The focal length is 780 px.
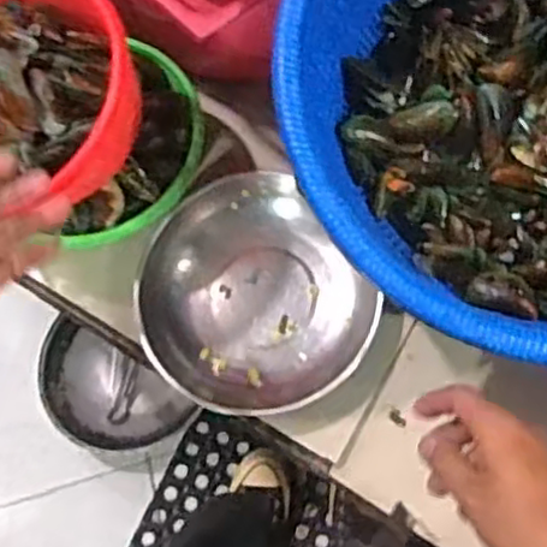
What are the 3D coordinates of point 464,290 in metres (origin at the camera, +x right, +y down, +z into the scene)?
(0.180, 0.016, 0.725)

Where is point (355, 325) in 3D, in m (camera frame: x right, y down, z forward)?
(0.088, 0.052, 0.829)

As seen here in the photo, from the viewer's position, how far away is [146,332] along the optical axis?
2.756ft

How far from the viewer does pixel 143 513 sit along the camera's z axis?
1485 millimetres

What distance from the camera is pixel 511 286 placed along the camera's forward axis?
2.276 ft

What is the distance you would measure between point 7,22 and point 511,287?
513 mm

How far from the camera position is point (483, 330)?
22.54 inches

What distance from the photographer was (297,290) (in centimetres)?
87.3

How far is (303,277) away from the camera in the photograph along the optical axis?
2.877 feet

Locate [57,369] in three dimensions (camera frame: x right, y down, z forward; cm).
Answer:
(-36.9, 15.8, 149.7)

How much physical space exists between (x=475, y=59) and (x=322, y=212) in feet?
0.952

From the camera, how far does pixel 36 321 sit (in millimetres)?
1477

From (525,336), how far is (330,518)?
3.018 ft

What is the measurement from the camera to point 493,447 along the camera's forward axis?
0.449m

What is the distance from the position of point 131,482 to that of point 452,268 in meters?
0.932

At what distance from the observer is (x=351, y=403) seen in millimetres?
855

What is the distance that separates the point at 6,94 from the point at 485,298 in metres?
0.453

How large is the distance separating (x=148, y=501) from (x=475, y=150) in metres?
0.975
